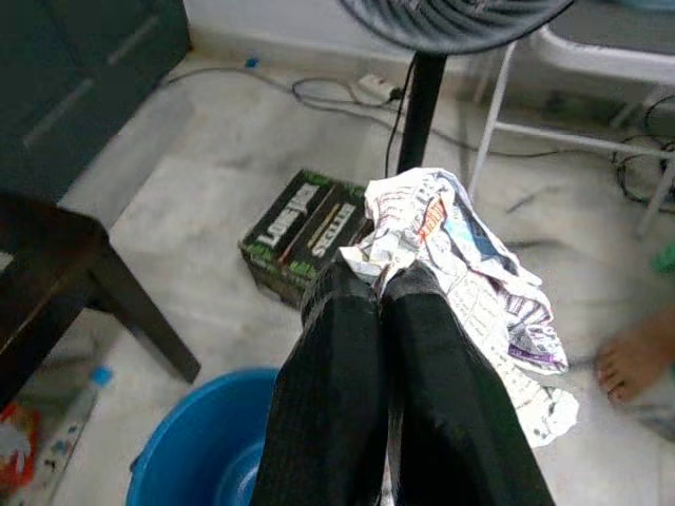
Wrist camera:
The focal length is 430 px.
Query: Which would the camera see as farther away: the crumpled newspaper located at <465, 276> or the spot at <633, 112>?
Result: The spot at <633, 112>.
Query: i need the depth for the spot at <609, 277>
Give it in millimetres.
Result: ~889 mm.
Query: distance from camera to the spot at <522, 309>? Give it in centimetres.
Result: ~12.8 cm.
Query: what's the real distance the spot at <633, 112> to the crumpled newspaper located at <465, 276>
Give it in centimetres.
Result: ~127.2 cm.
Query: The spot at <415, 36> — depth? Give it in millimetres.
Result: ~369 mm.
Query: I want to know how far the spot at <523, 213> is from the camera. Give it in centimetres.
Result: ~96.8 cm.
